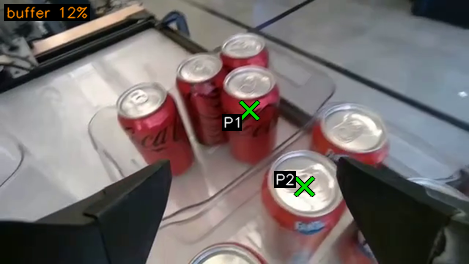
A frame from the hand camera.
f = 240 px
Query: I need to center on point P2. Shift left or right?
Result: right
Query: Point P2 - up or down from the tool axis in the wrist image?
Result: down
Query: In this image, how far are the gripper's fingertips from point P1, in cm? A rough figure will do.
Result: 14
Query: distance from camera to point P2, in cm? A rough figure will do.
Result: 18
